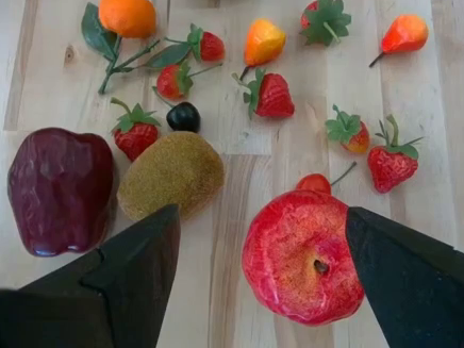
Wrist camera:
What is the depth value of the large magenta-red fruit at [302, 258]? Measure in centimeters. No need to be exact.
18 centimeters
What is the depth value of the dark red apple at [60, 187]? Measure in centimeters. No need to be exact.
21 centimeters
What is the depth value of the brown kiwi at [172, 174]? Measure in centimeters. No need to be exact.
21 centimeters
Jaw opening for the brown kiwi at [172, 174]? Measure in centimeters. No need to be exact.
7 centimeters
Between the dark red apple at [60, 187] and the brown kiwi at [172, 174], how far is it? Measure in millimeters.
68 millimeters
